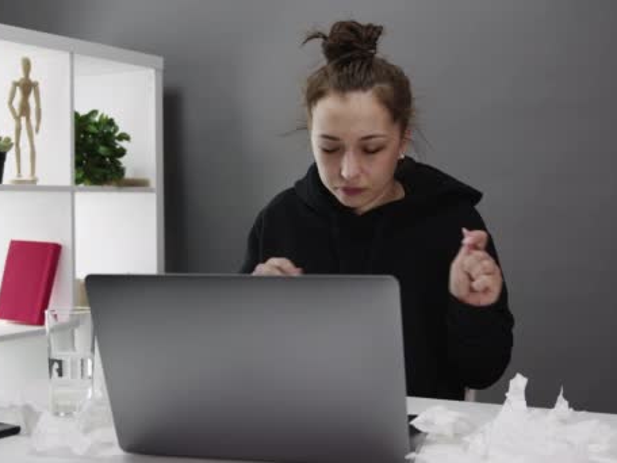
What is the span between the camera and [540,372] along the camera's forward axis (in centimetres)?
279

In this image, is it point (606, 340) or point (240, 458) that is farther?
point (606, 340)

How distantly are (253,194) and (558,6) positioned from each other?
4.05ft

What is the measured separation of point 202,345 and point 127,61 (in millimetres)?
2313

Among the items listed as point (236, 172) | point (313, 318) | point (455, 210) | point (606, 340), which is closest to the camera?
point (313, 318)

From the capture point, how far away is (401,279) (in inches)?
74.9

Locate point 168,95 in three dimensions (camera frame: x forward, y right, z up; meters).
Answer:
(3.47, -0.54, 0.53)

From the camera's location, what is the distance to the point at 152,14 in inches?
137

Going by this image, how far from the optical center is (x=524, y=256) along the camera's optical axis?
9.22 ft

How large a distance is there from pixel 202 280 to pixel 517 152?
1.96 meters

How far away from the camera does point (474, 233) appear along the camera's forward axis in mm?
1294

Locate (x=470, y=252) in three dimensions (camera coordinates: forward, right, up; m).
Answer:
(1.39, 0.25, -0.03)

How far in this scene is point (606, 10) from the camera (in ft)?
8.73

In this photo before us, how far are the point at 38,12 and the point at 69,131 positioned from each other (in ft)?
3.05

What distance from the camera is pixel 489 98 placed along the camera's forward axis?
2.85 meters

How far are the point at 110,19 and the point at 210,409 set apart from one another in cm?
281

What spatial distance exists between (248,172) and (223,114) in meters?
0.25

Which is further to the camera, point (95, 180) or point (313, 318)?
point (95, 180)

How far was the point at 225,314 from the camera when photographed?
103cm

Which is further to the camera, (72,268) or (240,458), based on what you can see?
(72,268)

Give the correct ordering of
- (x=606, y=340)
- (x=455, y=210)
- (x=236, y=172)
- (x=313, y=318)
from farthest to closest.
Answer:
(x=236, y=172) → (x=606, y=340) → (x=455, y=210) → (x=313, y=318)

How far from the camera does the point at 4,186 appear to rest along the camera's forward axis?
279 centimetres

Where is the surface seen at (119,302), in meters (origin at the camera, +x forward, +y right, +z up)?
(1.07, -0.23, -0.09)
